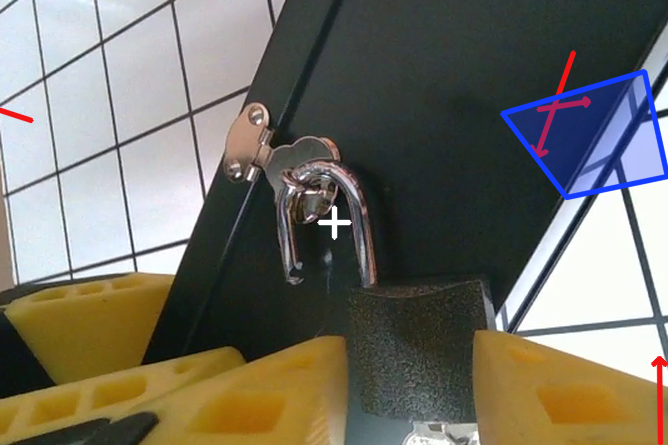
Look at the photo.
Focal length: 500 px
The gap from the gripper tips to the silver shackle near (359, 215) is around 3.4 cm.
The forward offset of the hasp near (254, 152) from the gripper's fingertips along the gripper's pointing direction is 5.2 cm.
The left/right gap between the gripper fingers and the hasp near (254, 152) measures 4.0 cm left.
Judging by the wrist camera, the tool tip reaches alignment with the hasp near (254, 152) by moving up.
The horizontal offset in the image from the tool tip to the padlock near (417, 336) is 0.2 cm right.
